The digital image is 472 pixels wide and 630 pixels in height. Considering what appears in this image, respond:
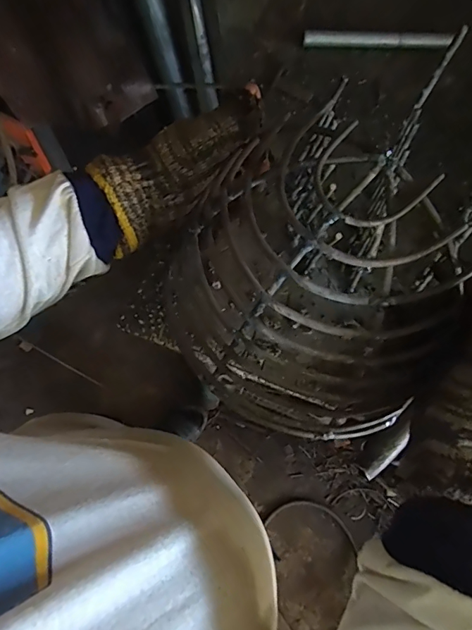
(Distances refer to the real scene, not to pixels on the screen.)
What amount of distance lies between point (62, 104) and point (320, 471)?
3.700 ft

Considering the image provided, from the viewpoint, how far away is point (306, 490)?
1211 millimetres

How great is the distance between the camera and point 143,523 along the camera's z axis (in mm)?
243

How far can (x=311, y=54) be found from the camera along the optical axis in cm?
55.2

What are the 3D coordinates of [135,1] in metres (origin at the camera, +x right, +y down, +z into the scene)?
(-0.252, -0.785, 1.123)

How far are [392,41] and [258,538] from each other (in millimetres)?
575

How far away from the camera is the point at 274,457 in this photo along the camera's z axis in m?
1.24

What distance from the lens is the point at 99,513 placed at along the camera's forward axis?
226mm

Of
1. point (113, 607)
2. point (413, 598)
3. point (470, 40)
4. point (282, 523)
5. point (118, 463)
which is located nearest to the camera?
point (113, 607)

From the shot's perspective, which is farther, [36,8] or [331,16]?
[36,8]

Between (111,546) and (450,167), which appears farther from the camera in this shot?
(450,167)

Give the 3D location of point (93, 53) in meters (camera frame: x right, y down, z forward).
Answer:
(-0.307, -0.562, 0.965)

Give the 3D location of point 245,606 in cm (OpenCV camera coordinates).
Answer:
(0.6, 17.8, 27.4)

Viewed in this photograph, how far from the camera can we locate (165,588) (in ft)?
0.75

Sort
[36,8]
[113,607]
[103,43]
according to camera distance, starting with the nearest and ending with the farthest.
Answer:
[113,607]
[36,8]
[103,43]

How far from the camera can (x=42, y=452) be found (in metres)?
0.24

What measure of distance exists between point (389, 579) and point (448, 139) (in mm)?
472

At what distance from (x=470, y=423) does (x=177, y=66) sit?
1.25m

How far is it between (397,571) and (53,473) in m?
0.19

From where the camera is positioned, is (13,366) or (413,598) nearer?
(413,598)

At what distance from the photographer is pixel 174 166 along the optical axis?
1.079 ft

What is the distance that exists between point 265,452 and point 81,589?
109.7cm

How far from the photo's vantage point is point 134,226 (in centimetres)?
34.1
